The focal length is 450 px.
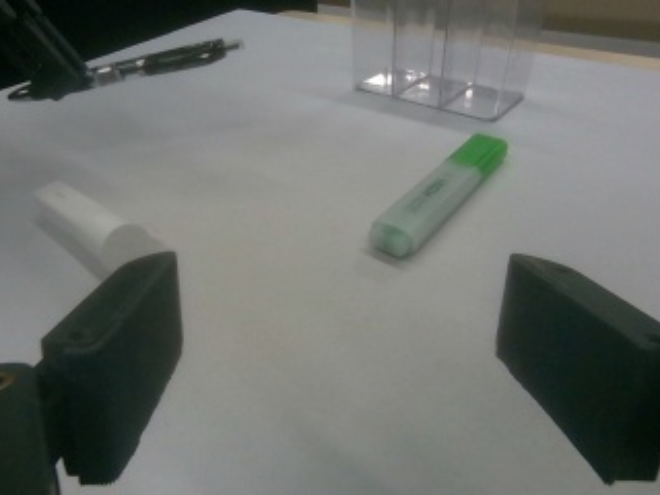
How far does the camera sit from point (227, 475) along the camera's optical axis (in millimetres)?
148

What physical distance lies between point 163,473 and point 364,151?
0.229 meters

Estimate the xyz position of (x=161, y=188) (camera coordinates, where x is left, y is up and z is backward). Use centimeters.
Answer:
(11.0, 3.8, -28.5)

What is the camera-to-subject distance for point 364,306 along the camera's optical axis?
202 mm

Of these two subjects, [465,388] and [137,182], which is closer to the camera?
[465,388]

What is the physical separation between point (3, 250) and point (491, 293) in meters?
0.263

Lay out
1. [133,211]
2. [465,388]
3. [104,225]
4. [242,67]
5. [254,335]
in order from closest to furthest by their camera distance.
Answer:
1. [465,388]
2. [254,335]
3. [104,225]
4. [133,211]
5. [242,67]

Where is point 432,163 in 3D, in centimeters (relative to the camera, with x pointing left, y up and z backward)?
(-6.5, 5.3, -29.2)

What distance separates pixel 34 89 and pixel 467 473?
29.9 centimetres

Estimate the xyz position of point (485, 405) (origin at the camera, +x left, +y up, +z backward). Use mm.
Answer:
(-56, -57, -165)

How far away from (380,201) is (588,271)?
10.9 cm

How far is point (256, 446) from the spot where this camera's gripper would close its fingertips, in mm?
80

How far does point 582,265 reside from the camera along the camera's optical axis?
21.7cm

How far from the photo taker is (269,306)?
20.4cm

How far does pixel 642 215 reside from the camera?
0.243 metres

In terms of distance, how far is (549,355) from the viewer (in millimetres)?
88

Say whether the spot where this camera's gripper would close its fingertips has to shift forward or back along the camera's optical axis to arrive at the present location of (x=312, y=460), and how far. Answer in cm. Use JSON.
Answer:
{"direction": "forward", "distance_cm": 3.8}

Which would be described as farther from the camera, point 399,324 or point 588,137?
point 588,137

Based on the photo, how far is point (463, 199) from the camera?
250 mm

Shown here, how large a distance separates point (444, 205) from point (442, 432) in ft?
0.393

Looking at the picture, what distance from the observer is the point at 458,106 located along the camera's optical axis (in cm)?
33.7

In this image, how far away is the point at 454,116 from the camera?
341 millimetres

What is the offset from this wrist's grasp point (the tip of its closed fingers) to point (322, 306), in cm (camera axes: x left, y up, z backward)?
(0.4, -2.0, -9.0)

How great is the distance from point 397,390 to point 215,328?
0.082m

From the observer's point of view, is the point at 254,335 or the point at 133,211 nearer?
the point at 254,335

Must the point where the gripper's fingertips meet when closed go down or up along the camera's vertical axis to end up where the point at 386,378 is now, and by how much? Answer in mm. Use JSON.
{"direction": "down", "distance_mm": 44}

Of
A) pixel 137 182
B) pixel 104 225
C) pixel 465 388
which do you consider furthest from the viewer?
pixel 137 182
